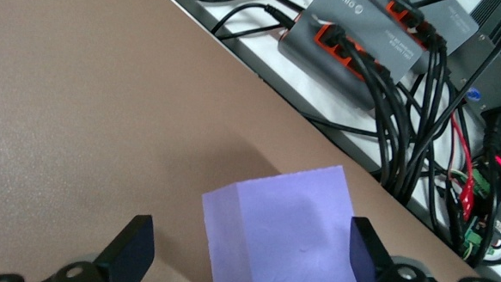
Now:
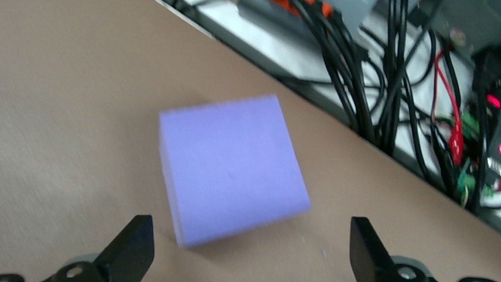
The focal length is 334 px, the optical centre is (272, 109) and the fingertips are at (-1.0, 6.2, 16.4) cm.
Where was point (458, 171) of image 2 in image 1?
[466, 227]
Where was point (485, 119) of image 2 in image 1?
[497, 180]
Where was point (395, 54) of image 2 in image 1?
[428, 114]
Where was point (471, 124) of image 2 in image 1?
[479, 181]
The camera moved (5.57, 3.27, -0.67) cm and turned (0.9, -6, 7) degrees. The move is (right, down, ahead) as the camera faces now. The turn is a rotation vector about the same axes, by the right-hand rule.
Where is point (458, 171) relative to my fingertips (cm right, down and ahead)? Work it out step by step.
In image 1: (466, 227)
Lens distortion: small
Corrected for the turn = (466, 227) rotated by (-0.9, 6, -7) degrees = (532, 213)
Disparity in x = 532 - 458 = 74 px
Pixels from centre = 532 - 272 = 260 px
Depth = (focal length × move right - pixels from centre × move ahead) / disparity = (334 × 5.57 - 260 × (-0.67)) / 74 = (1860.38 - (-174.2)) / 74 = 2034.58 / 74 = 27.5 cm
Right of the camera = (x - centre x) × depth / focal length = (458 - 272) × 27.5 / 334 = 15.3 cm
Down from the camera = (y - centre y) × depth / focal length = (171 - 109) × 27.5 / 334 = 5.1 cm
From the fingertips = (right, down, depth) - fingertips = (15.3, 5.1, 27.5) - (-1.0, 6.2, 16.4) = (16.3, -1.1, 11.1) cm
Between the fingers? no
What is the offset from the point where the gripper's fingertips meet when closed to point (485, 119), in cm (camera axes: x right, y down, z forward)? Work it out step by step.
In image 1: (497, 180)
Lens distortion: small
Corrected for the turn = (497, 180) rotated by (-0.9, 6, -7) degrees = (561, 159)
Disparity in x = 561 - 485 = 76 px
Pixels from centre = 561 - 272 = 289 px
Depth = (focal length × move right - pixels from centre × move ahead) / disparity = (334 × 5.57 - 289 × (-0.67)) / 76 = (1860.38 - (-193.63)) / 76 = 2054.01 / 76 = 27.0 cm
Right of the camera ≈ 17.4 cm
Down from the camera ≈ 0.8 cm
From the fingertips = (right, down, depth) - fingertips = (17.4, 0.8, 27.0) - (-1.0, 6.2, 16.4) = (18.4, -5.4, 10.6) cm
Between the fingers? no
